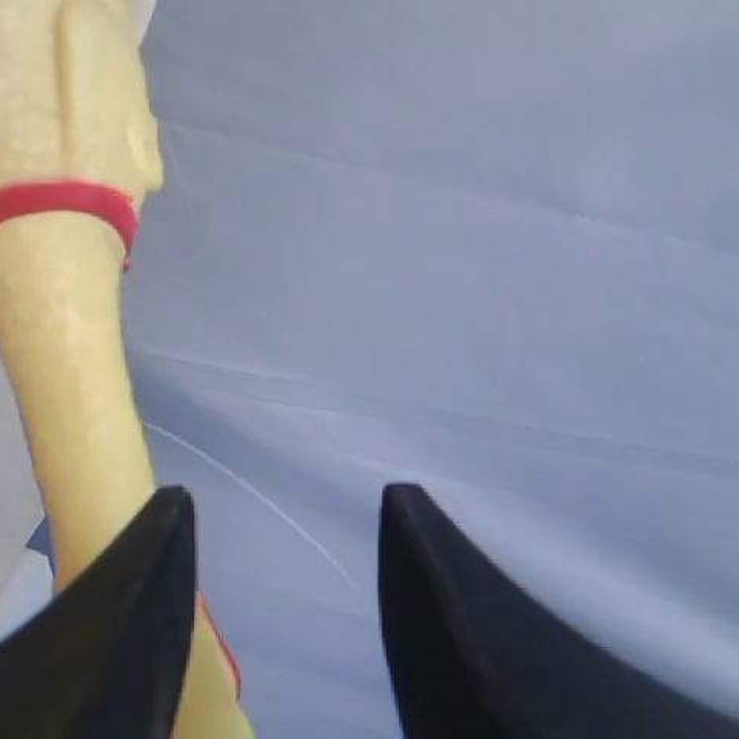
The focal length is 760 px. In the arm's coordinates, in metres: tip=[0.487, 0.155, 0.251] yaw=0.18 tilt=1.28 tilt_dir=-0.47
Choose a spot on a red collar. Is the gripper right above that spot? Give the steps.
Red collar: at (31, 185)
Where the gripper would land: left of the image
Gap right in the image ≈ 0.063 m
Gap up in the image ≈ -0.013 m
Image right, in the arm's axes = (cos(yaw), sin(yaw)) = (cos(0.18), sin(0.18)) = (0.984, 0.179)
Image up, in the arm's axes = (-sin(yaw), cos(yaw)) = (-0.179, 0.984)
Move = gap right · image right + gap up · image up = 0.063 · (0.984, 0.179) + (-0.013) · (-0.179, 0.984) = (0.064, -0.002) m
New position = tip + move = (0.487, 0.155) + (0.064, -0.002) = (0.551, 0.153) m
Length of the move = √(0.064² + (-0.002)²) = 0.064 m
Lined up (within 0.02 m)? 0.064 ≥ 0.02, so no
